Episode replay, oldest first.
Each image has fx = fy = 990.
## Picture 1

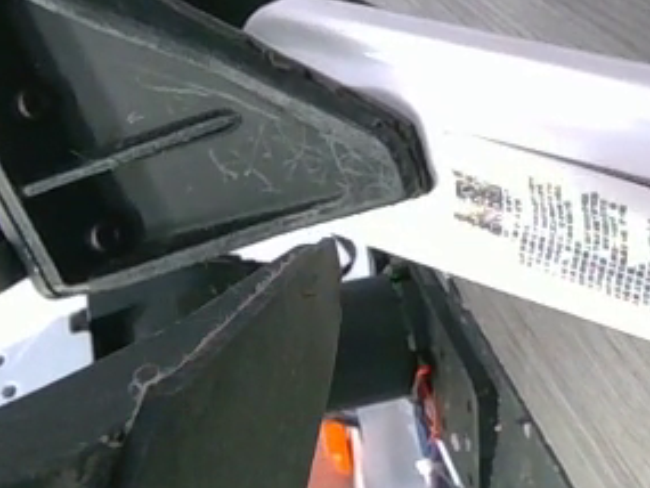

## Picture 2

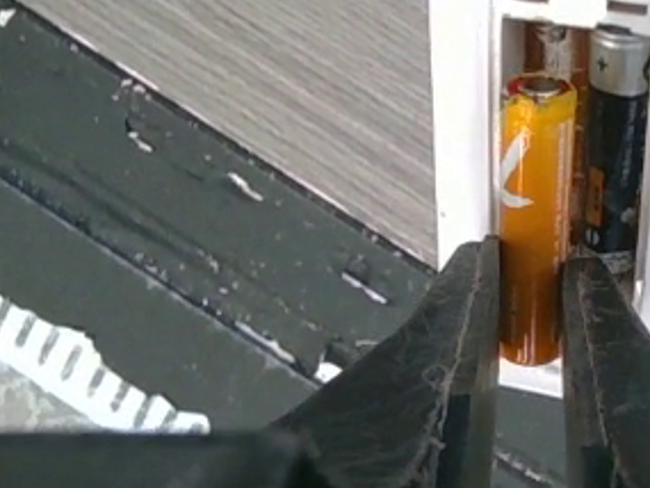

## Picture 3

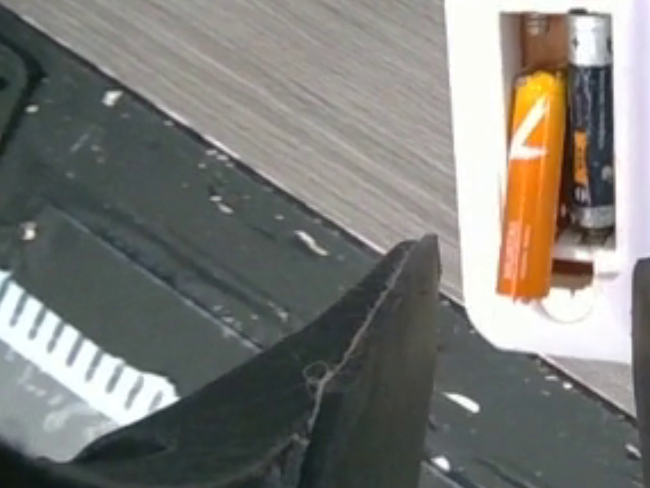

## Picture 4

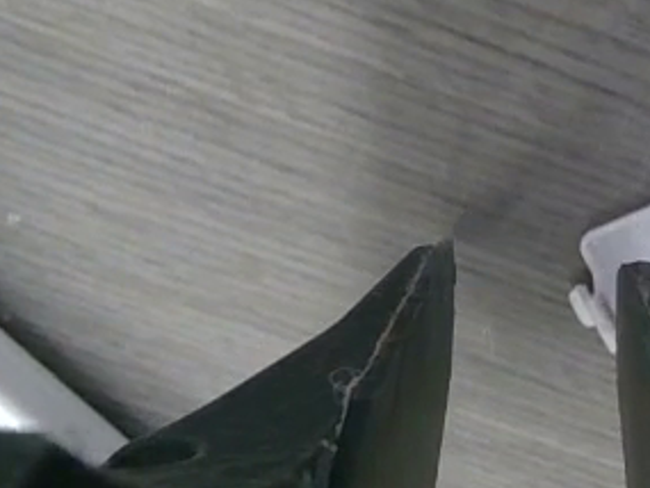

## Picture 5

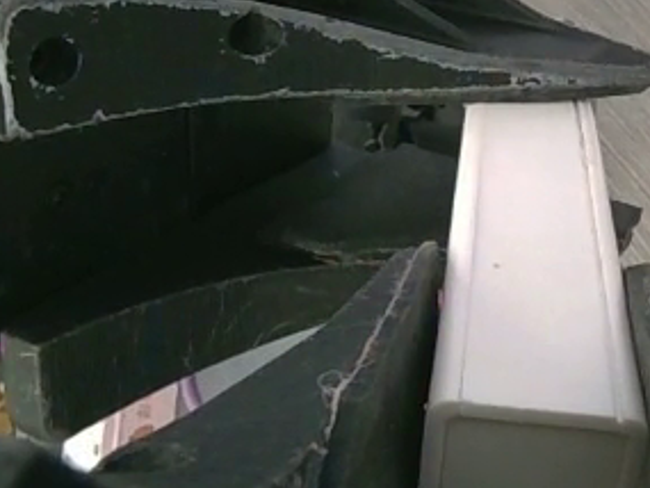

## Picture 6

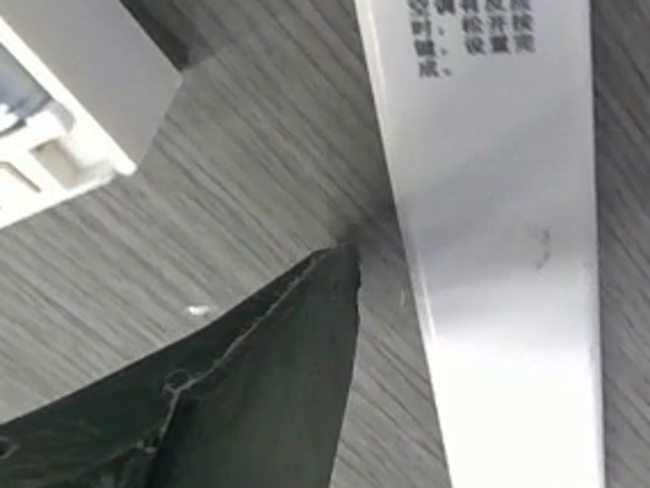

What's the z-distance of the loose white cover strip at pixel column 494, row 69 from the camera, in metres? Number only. 0.123
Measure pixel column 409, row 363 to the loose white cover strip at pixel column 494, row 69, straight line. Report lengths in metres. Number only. 0.065
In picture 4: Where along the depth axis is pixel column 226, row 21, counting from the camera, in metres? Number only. 0.147
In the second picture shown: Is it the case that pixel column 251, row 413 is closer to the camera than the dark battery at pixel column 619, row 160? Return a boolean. false
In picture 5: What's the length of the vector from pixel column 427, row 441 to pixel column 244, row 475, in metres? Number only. 0.040
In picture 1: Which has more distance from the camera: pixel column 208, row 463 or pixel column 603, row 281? pixel column 603, row 281
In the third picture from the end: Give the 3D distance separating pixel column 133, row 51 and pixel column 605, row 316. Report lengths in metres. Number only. 0.083
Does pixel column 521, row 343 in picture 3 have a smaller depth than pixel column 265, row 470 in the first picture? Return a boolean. false
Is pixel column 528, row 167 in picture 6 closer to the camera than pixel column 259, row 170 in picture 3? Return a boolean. true
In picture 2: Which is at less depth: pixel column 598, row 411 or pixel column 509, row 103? pixel column 598, row 411
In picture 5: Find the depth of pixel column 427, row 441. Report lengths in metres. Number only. 0.109
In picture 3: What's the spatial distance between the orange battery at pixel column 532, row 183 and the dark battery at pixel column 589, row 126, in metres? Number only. 0.015
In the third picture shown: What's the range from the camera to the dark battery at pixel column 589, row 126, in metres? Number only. 0.176
